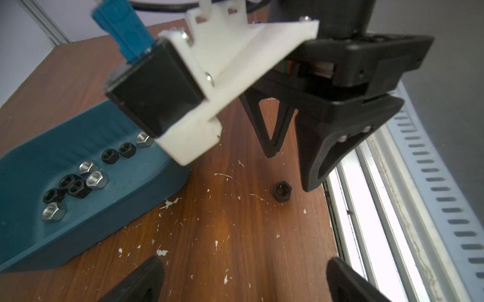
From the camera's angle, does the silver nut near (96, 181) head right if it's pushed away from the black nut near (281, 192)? no
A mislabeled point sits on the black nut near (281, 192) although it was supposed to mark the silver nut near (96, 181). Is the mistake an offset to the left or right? right
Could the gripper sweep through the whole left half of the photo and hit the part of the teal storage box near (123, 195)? yes
